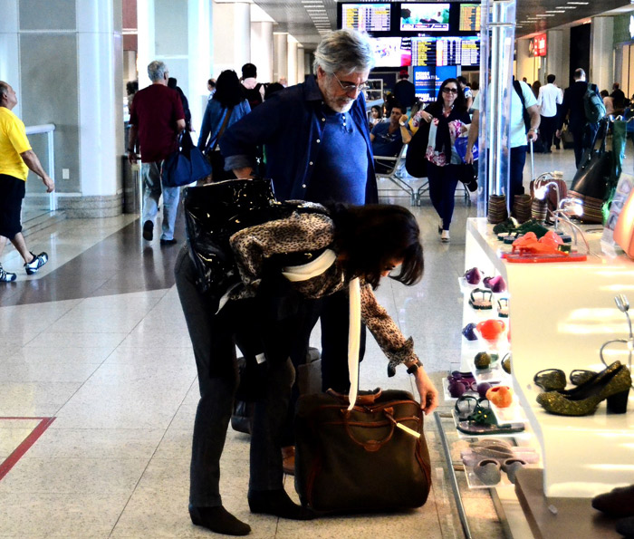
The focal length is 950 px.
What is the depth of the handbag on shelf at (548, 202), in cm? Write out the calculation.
Edge pixels: (548, 174), (548, 223)
Actual size across the line of sight ≈ 18.5 cm
Apparent size = 223 − 174 = 49 px
Depth = focal length × actual size / apparent size = 950 × 18.5 / 49 = 358.7 cm
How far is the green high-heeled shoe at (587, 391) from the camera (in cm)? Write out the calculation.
Edge pixels: (541, 407), (629, 371)
Actual size across the line of sight ≈ 24.3 cm
Apparent size = √((629 − 541)² + (407 − 371)²) = 95 px
Depth = focal length × actual size / apparent size = 950 × 24.3 / 95 = 243.0 cm
